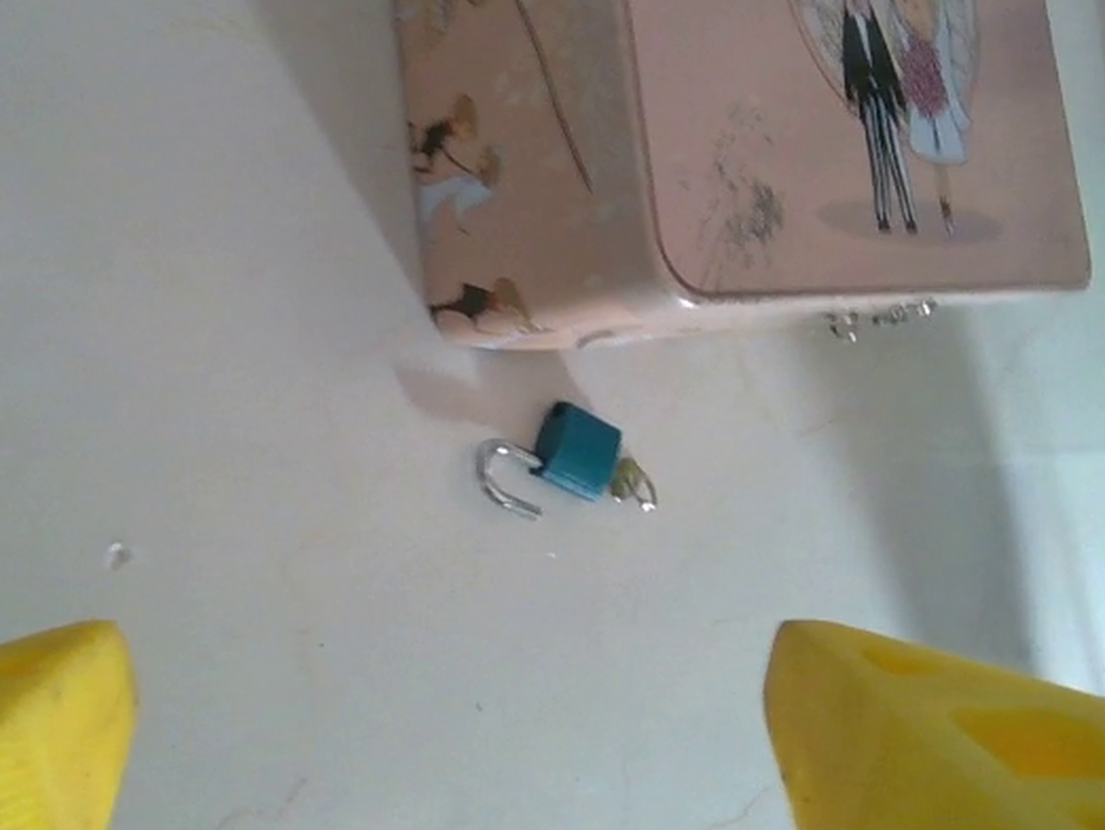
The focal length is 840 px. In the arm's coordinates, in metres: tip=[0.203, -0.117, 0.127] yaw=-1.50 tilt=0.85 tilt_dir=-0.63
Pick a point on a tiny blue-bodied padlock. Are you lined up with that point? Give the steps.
Tiny blue-bodied padlock: at (570, 456)
Going straight down, the gripper lands at: (145, 584)
Error right in the image ≈ 0.117 m
Error up in the image ≈ 0.030 m
Image right, in the arm's axes = (cos(yaw), sin(yaw)) = (cos(-1.50), sin(-1.50)) = (0.071, -0.997)
Image up, in the arm's axes = (-sin(yaw), cos(yaw)) = (0.997, 0.071)
Move = error right × image right + error up × image up = 0.117 × (0.071, -0.997) + 0.030 × (0.997, 0.071) = (0.038, -0.115) m
New position = tip + move = (0.203, -0.117) + (0.038, -0.115) = (0.241, -0.232) m
Distance to move = √(0.038² + (-0.115)²) = 0.121 m
Lined up (within 0.02 m)? 0.121 ≥ 0.02, so no
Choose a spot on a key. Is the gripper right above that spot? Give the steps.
Key: at (631, 481)
Going straight down, the gripper lands at: (145, 584)
Error right in the image ≈ 0.157 m
Error up in the image ≈ 0.022 m
Image right, in the arm's axes = (cos(yaw), sin(yaw)) = (cos(-1.50), sin(-1.50)) = (0.071, -0.997)
Image up, in the arm's axes = (-sin(yaw), cos(yaw)) = (0.997, 0.071)
Move = error right × image right + error up × image up = 0.157 × (0.071, -0.997) + 0.022 × (0.997, 0.071) = (0.033, -0.155) m
New position = tip + move = (0.203, -0.117) + (0.033, -0.155) = (0.236, -0.272) m
Distance to move = √(0.033² + (-0.155)²) = 0.158 m
Lined up (within 0.02 m)? 0.158 ≥ 0.02, so no
